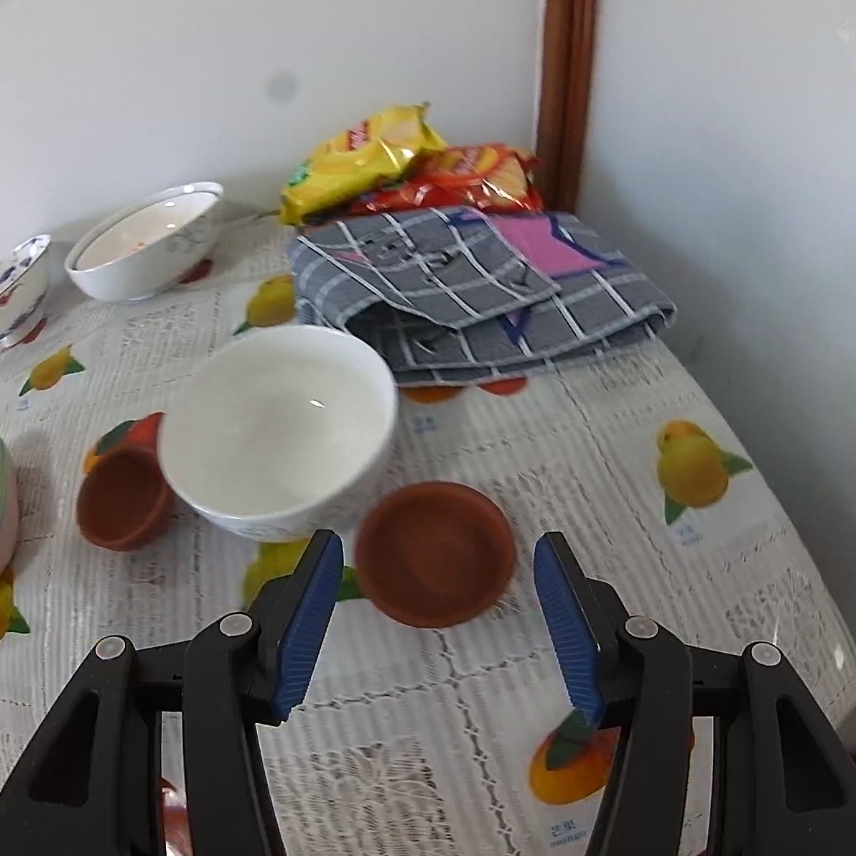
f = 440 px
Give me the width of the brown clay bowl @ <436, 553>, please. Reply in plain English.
I'd put it at 7 cm.

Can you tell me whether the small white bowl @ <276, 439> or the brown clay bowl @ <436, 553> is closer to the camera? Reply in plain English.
That's the brown clay bowl.

